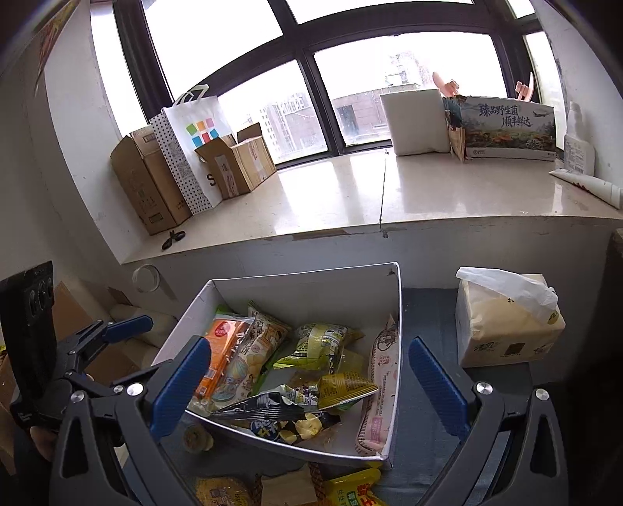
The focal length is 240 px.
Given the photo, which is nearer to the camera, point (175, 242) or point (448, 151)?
point (448, 151)

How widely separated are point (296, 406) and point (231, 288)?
0.223 m

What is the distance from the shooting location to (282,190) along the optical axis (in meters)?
0.621

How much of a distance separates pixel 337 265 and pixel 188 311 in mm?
245

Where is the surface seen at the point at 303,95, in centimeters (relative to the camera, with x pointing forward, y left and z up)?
(69.6, 1.3, 62.7)

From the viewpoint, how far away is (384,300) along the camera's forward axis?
28.9cm

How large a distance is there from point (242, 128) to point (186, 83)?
414mm

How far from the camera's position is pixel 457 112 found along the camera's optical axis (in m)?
0.387

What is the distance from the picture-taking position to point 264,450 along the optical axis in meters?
0.236

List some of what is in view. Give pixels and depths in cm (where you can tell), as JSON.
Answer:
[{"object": "paper bag", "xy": [195, 136], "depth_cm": 66.3}, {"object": "white open box", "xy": [304, 292], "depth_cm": 32.1}, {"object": "pink-white packet", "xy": [384, 370], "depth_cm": 23.0}, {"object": "stone windowsill", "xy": [428, 191], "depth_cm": 35.8}, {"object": "tissue pack", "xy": [506, 331], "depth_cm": 17.9}, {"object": "bottle", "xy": [576, 144]}]

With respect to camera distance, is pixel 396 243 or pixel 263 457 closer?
pixel 263 457

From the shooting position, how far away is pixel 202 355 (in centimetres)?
9.9

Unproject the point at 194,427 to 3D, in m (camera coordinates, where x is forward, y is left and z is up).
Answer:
(0.251, 0.155, -0.218)

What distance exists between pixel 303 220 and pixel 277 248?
0.067 meters

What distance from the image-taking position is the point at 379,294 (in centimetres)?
28.7

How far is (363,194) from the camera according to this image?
42.4cm

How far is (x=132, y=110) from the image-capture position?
70.4cm

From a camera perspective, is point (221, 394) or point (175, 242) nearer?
point (221, 394)
